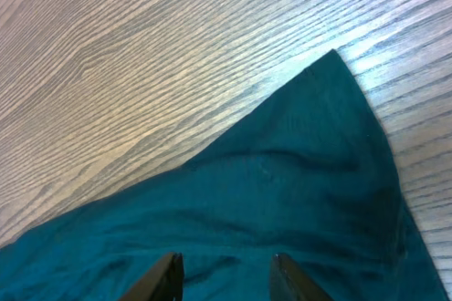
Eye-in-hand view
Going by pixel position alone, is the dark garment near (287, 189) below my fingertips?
No.
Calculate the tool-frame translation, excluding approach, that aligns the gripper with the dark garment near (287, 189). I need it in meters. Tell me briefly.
Move the gripper 0.042m right and 0.032m down.
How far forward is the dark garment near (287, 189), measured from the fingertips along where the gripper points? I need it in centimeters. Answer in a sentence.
The dark garment near (287, 189) lies ahead of the gripper tips, along the gripper axis, by 10.5cm.
